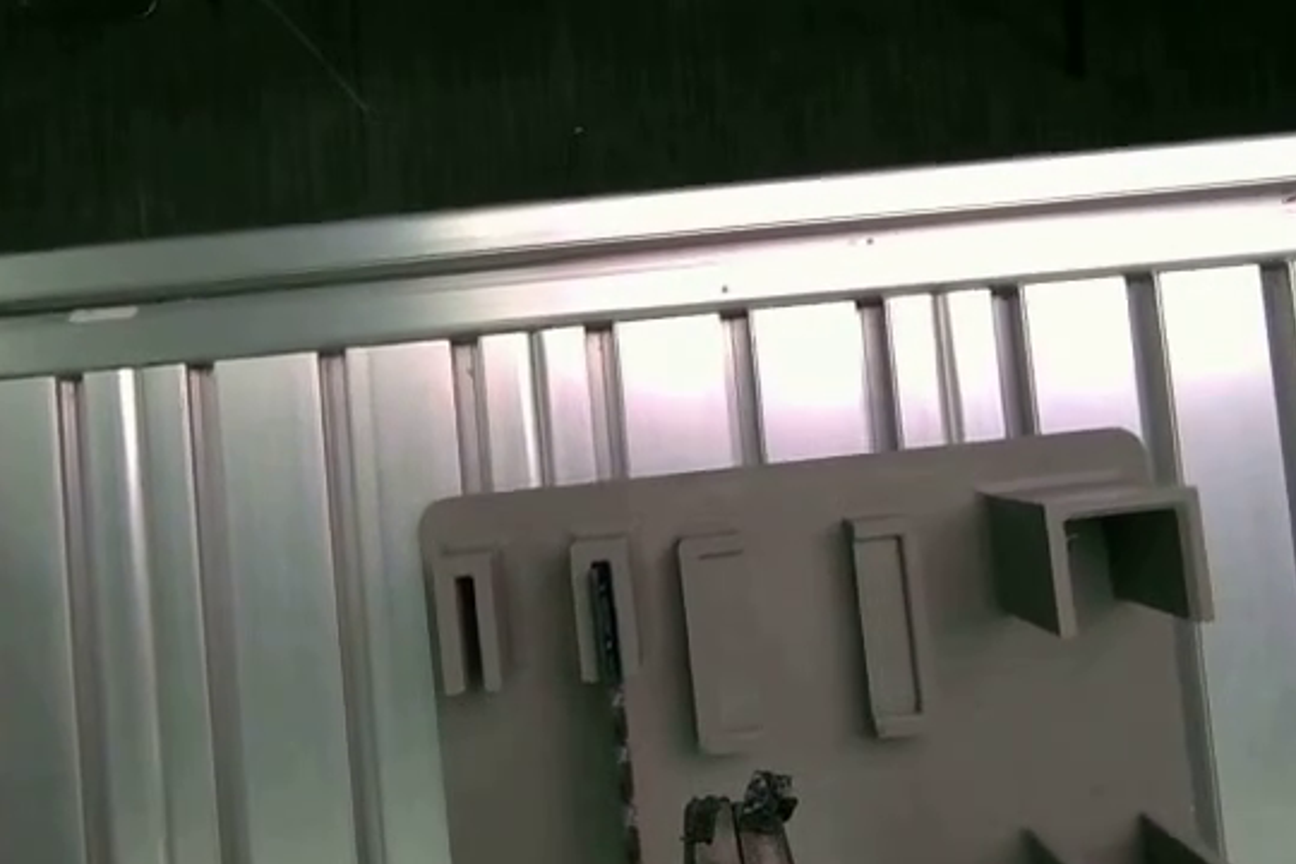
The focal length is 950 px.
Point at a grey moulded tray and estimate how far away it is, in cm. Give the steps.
Position in the image: (930, 634)
Edge pixels: (446, 764), (1179, 691)
Apparent size = sqrt((1179 - 446)^2 + (764 - 691)^2) = 737 px
Actual size: about 20.9 cm
Distance = focal length * actual size / apparent size = 950 * 20.9 / 737 = 26.9 cm
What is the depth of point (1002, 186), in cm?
27.3
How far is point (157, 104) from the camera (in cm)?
106.1
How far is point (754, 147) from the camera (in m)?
1.054
